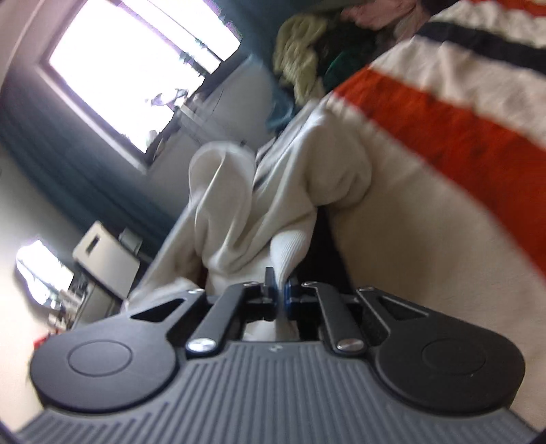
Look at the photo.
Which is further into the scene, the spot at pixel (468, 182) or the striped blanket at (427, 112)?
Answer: The striped blanket at (427, 112), by depth.
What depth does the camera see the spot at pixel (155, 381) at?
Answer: Roughly 0.041 m from the viewpoint.
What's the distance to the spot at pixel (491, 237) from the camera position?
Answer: Approximately 0.125 m.
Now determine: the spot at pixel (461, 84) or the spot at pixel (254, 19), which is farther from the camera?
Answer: Probably the spot at pixel (254, 19).
